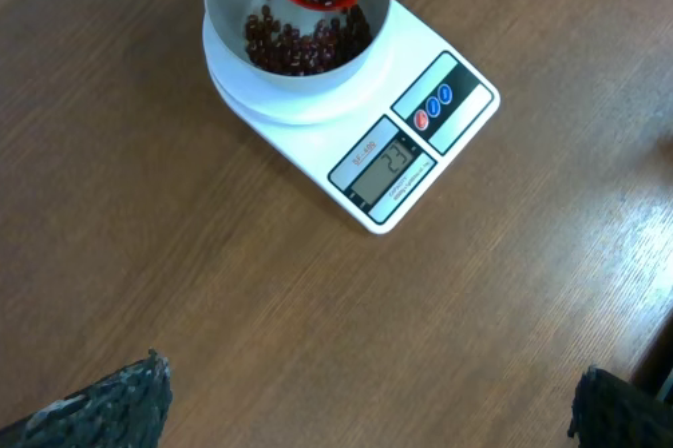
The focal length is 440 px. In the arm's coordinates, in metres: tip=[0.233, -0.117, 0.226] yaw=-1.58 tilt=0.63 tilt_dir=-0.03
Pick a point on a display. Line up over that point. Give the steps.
Display: pixel (395, 159)
Spot straight below the gripper: (373, 334)
Error right in the image ≈ 0.016 m
Error up in the image ≈ 0.130 m
Image right, in the arm's axes = (cos(yaw), sin(yaw)) = (cos(-1.58), sin(-1.58)) = (-0.009, -1.000)
Image up, in the arm's axes = (-sin(yaw), cos(yaw)) = (1.000, -0.009)
Move = error right × image right + error up × image up = 0.016 × (-0.009, -1.000) + 0.130 × (1.000, -0.009) = (0.130, -0.017) m
Goal = tip + move = (0.233, -0.117) + (0.130, -0.017) = (0.363, -0.134) m
Length of the move = √(0.130² + (-0.017)²) = 0.131 m
Lined up already (within 0.02 m)? 0.131 ≥ 0.02, so no
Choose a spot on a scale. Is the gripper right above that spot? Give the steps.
Scale: pixel (373, 134)
Spot straight below the gripper: (373, 334)
Error right in the image ≈ 0.000 m
Error up in the image ≈ 0.149 m
Image right, in the arm's axes = (cos(yaw), sin(yaw)) = (cos(-1.58), sin(-1.58)) = (-0.009, -1.000)
Image up, in the arm's axes = (-sin(yaw), cos(yaw)) = (1.000, -0.009)
Move = error right × image right + error up × image up = 0.000 × (-0.009, -1.000) + 0.149 × (1.000, -0.009) = (0.149, -0.001) m
Goal = tip + move = (0.233, -0.117) + (0.149, -0.001) = (0.382, -0.118) m
Length of the move = √(0.149² + (-0.001)²) = 0.149 m
Lined up (within 0.02 m)? 0.149 ≥ 0.02, so no
